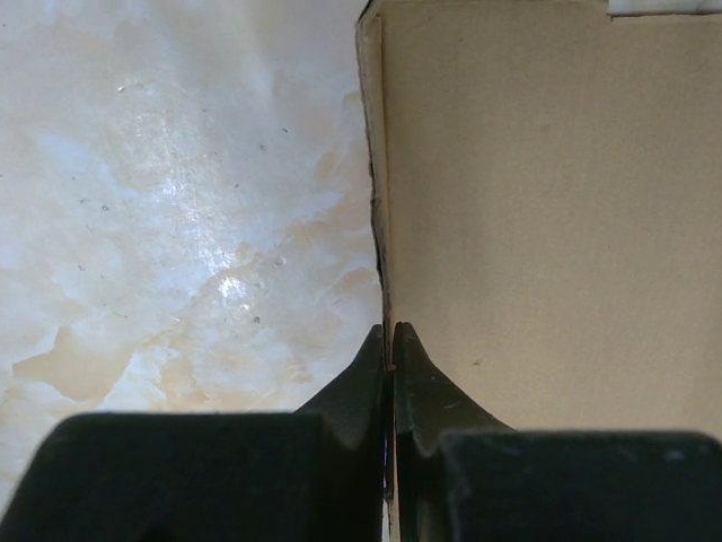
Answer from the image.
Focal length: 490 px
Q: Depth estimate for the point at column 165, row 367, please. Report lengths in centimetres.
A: 18
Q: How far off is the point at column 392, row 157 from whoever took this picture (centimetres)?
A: 14
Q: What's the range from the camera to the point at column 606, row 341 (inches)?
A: 7
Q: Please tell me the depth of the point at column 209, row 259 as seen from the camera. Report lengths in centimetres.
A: 16
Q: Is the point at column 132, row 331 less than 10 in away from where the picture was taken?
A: Yes
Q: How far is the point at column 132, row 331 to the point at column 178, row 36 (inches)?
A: 4
